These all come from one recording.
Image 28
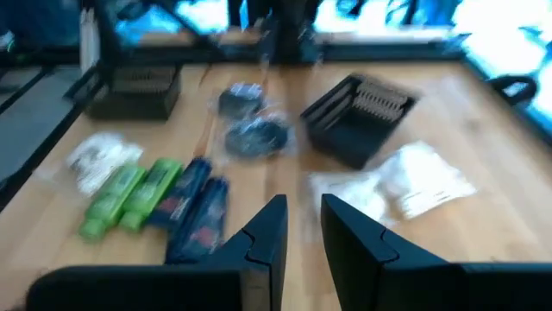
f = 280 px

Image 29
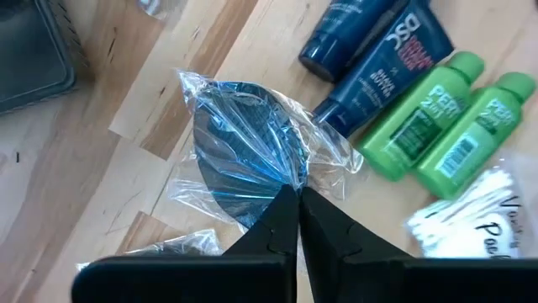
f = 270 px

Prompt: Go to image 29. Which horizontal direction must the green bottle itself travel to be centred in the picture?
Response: left

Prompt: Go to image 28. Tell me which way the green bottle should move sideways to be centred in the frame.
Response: right

